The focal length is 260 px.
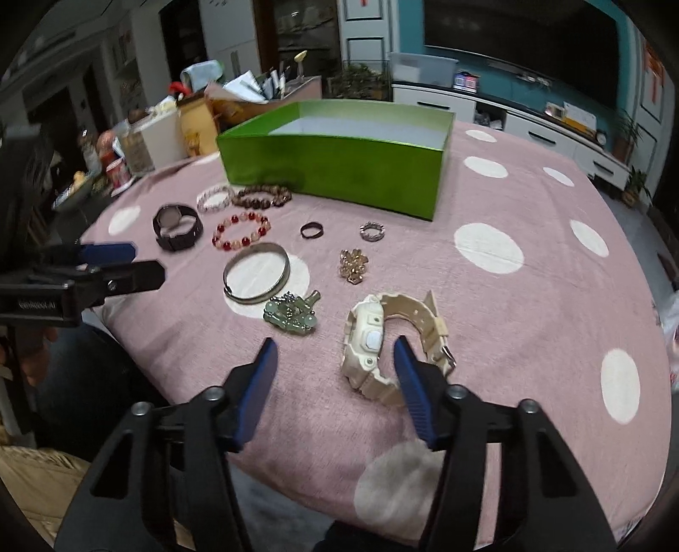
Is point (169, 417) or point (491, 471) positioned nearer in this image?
point (169, 417)

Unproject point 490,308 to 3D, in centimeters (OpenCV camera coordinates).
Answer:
(11.5, 2.5, 16.9)

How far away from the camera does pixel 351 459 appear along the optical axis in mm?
114

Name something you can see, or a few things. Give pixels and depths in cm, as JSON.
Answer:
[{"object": "cream watch", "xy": [377, 340], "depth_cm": 12.1}, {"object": "open green box", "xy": [340, 166], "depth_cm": 24.3}, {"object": "green pendant", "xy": [291, 316], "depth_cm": 17.1}]

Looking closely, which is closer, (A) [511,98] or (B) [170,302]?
(B) [170,302]

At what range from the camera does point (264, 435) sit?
0.125 metres

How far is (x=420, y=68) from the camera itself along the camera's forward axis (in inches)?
52.29

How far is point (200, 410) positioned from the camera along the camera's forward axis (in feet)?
0.210

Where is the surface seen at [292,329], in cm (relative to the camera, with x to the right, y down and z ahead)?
(-2.9, 3.5, 16.7)

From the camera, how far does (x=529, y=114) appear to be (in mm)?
1158

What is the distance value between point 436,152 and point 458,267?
9.8cm

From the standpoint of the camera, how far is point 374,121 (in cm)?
37.3

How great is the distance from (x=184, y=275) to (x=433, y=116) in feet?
1.291

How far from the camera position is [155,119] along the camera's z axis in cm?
37.6

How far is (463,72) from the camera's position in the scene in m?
1.289

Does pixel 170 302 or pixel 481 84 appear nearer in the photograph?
pixel 170 302

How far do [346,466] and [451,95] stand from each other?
6.542 ft

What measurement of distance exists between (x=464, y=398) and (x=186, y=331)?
18.9 centimetres
